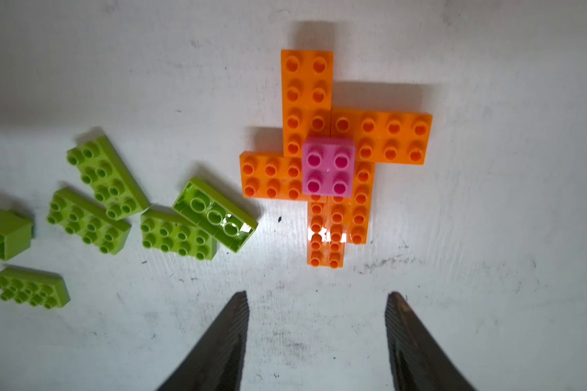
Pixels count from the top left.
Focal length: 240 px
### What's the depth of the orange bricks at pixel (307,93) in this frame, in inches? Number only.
5.8

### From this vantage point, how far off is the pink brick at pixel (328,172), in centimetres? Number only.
14.8

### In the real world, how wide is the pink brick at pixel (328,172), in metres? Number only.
0.032

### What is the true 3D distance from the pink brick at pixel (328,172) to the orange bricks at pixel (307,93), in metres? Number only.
0.048

